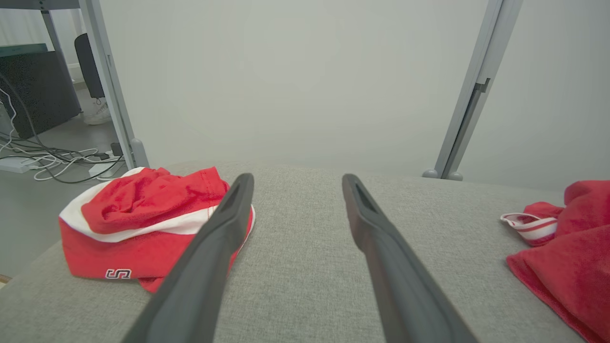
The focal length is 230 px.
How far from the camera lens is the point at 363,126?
648 mm

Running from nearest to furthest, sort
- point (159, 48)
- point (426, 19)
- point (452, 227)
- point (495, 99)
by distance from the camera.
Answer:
point (452, 227) < point (426, 19) < point (495, 99) < point (159, 48)

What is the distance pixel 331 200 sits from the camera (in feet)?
1.05

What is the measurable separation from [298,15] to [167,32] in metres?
0.36

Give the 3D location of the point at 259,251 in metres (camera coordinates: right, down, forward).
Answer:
(-0.046, 0.087, 0.237)

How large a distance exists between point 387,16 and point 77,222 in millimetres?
642

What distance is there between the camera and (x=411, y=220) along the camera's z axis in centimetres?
28.4

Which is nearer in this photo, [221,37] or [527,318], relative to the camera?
[527,318]

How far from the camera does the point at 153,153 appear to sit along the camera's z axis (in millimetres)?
812

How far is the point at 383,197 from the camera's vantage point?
33.0 centimetres

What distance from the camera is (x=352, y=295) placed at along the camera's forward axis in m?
0.20

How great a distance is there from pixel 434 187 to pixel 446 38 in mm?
385

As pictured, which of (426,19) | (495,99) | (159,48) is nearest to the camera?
(426,19)

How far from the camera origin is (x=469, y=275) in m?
0.22

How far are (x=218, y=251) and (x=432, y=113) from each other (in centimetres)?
66.5

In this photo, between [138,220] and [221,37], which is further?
[221,37]

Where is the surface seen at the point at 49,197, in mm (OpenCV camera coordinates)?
(-1083, 132, 939)

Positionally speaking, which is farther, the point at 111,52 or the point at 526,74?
the point at 111,52

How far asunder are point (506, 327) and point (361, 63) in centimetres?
55.6

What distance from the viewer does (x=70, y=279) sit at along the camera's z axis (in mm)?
207

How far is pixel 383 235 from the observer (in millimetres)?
74

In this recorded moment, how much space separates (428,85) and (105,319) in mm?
696

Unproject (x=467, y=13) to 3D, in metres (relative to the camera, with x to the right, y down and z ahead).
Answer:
(0.360, -0.339, 0.496)
